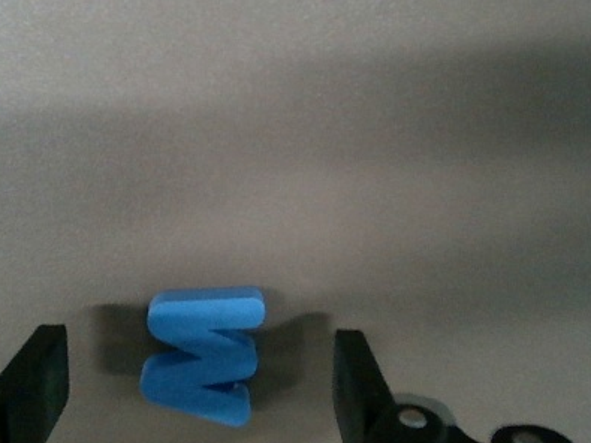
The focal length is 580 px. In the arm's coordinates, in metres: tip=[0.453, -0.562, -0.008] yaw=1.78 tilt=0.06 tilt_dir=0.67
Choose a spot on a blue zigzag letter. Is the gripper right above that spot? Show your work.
Blue zigzag letter: at (196, 380)
Going straight down, the gripper lands at: (200, 367)
Error right in the picture ≈ -0.001 m
Error up in the picture ≈ 0.000 m
Picture right, in the arm's axes = (cos(yaw), sin(yaw)) = (cos(1.78), sin(1.78)) = (-0.208, 0.978)
Picture up, in the arm's axes = (-sin(yaw), cos(yaw)) = (-0.978, -0.208)
Move = error right * picture right + error up * picture up = -0.001 * (-0.208, 0.978) + 0.000 * (-0.978, -0.208) = (0.000, -0.001) m
New position = tip + move = (0.453, -0.562) + (0.000, -0.001) = (0.453, -0.563) m
Distance to move = sqrt(0.000^2 + (-0.001)^2) = 0.001 m
Lined up (within 0.02 m)? 0.001 < 0.02, so yes
